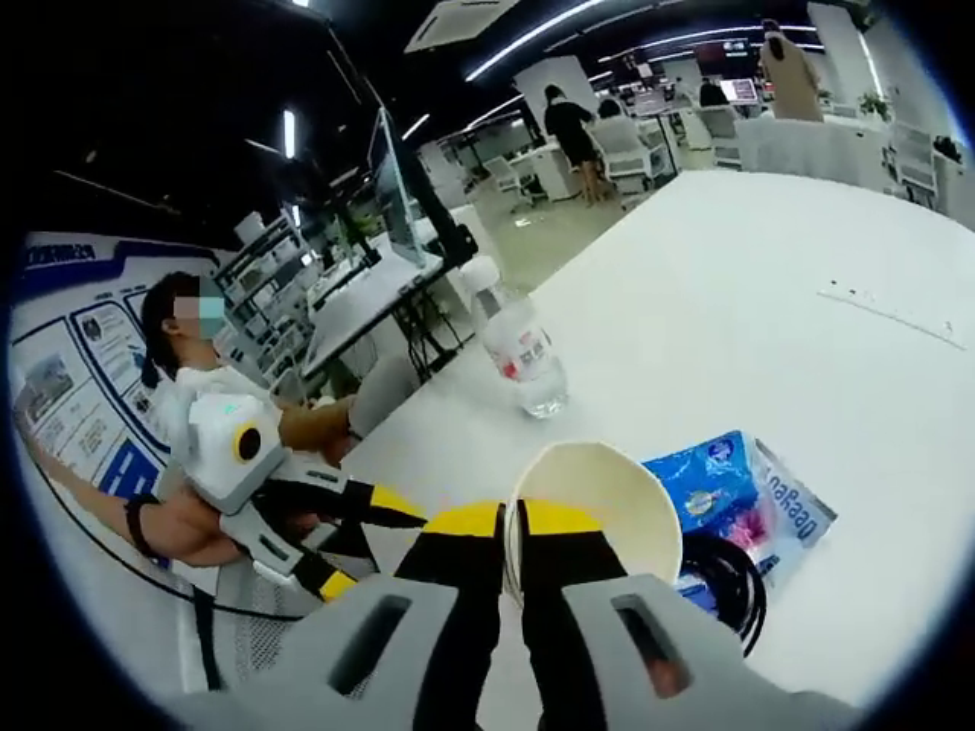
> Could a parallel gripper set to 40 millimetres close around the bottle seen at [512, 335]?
no
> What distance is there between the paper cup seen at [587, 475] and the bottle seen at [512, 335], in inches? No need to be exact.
7
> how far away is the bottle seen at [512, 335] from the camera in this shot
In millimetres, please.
271
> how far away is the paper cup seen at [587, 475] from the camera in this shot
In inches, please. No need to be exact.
5
